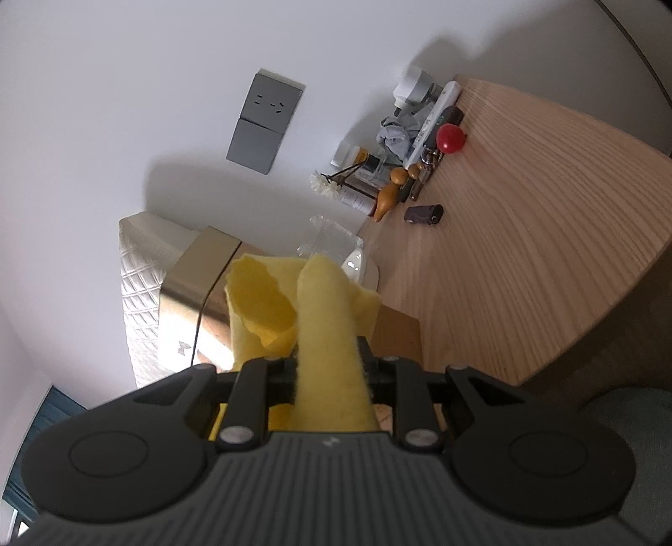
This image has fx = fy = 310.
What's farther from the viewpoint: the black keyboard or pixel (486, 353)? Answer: No black keyboard visible.
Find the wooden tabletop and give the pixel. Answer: (525, 235)
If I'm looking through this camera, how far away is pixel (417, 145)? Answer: 401 millimeters.
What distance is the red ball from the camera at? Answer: 295 millimeters.
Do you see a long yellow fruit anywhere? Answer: No.
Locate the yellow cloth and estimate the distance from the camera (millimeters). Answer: (324, 319), 108 millimeters
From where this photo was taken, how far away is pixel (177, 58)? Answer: 437 millimeters.
